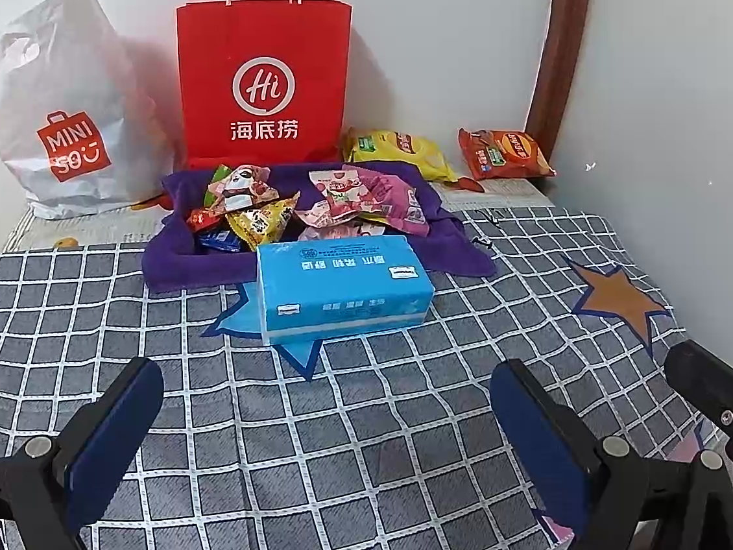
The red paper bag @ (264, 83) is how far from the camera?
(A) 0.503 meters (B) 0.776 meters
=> A
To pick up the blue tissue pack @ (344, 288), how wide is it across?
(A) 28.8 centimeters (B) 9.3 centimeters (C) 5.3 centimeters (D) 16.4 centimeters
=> B
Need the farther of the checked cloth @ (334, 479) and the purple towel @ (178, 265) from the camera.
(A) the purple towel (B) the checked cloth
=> A
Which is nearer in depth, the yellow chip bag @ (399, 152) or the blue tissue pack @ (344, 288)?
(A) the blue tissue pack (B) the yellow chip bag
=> A
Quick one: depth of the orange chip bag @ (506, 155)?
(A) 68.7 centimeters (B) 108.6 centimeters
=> A
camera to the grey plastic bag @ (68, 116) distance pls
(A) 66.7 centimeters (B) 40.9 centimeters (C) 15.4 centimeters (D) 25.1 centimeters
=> B
